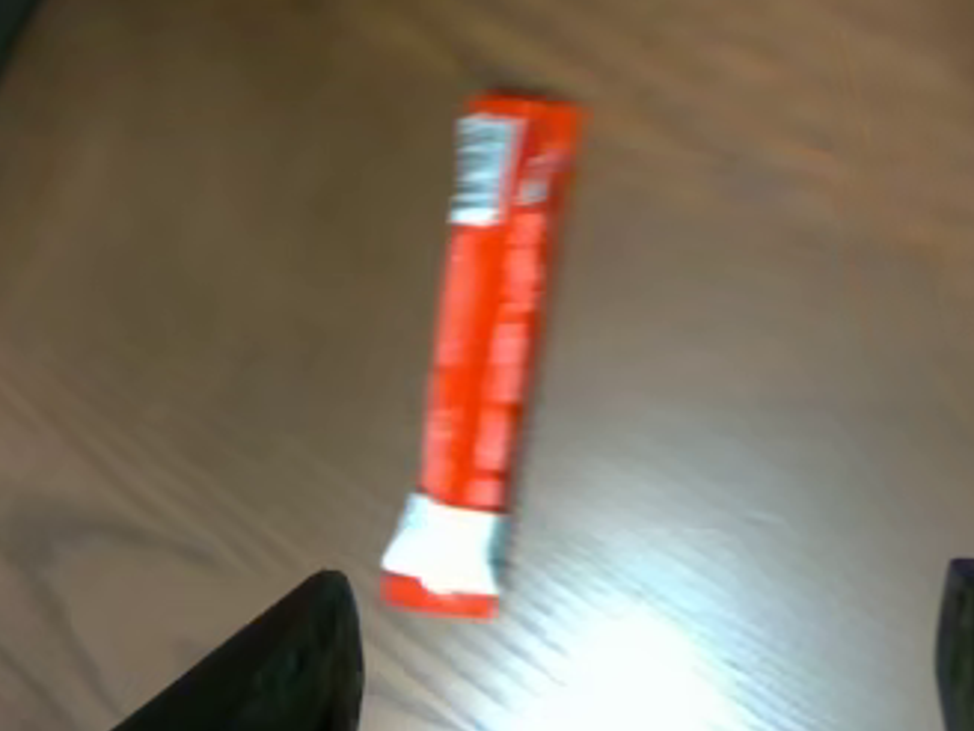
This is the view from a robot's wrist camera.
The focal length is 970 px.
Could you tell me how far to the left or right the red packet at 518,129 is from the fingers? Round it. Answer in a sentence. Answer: The arm's lateral step to align the jaws with the red packet at 518,129 is 4 centimetres left.
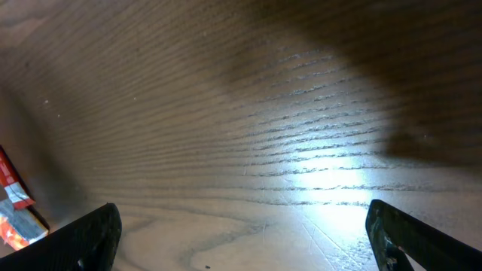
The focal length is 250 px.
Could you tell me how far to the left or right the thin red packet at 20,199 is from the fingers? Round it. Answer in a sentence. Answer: The arm's lateral step to align the jaws with the thin red packet at 20,199 is 29 centimetres left.
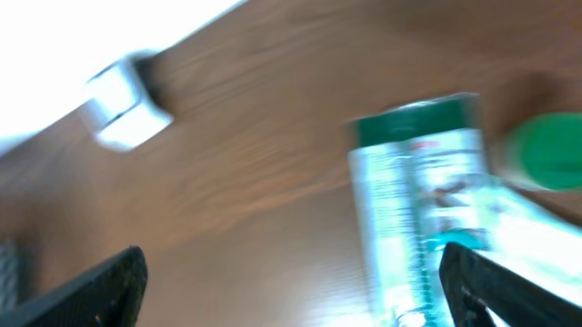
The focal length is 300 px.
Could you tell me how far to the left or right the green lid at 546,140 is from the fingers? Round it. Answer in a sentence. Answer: The arm's lateral step to align the jaws with the green lid at 546,140 is 23 centimetres right.
